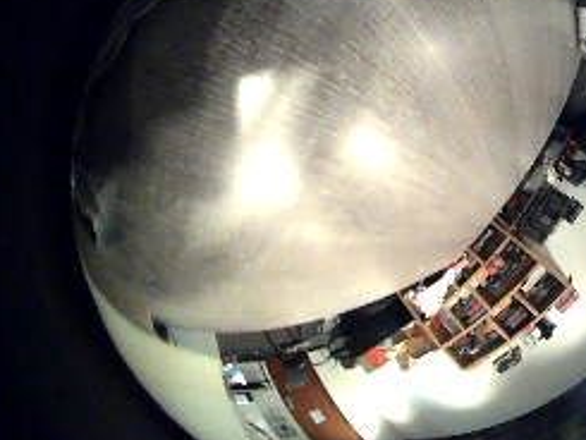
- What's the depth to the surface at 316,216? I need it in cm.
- 11.2 cm
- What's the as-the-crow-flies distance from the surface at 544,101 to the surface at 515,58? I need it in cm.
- 17.4 cm
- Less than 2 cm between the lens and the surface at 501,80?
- No
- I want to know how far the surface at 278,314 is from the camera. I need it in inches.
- 8.0 in
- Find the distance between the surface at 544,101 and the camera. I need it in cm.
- 3.3 cm
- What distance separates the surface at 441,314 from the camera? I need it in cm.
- 158.1 cm
